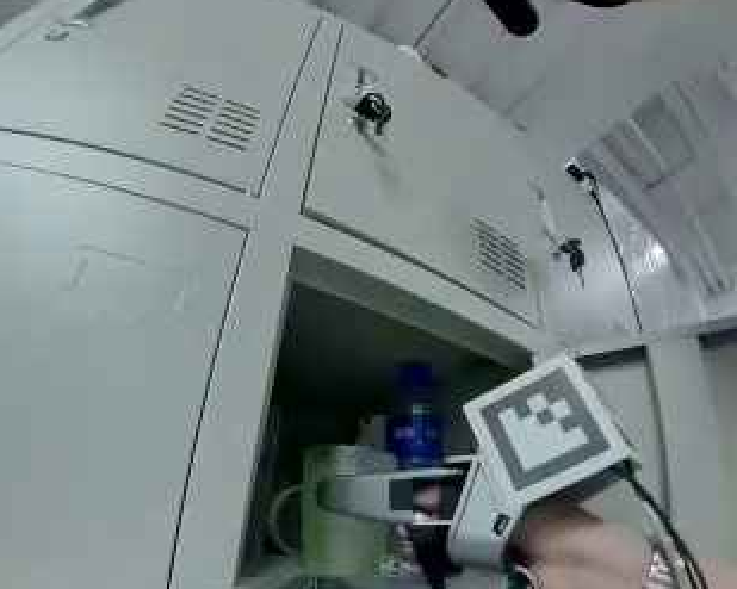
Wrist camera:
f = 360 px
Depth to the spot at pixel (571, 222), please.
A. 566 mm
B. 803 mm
A
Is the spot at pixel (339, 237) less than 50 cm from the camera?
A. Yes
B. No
A
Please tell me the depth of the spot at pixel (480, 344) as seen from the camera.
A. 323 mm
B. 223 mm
A
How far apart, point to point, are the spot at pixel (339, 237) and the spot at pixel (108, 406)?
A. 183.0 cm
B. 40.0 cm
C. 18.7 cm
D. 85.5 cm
C
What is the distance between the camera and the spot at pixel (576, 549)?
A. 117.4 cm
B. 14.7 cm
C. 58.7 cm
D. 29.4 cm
B
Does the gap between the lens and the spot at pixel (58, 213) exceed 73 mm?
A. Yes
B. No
A
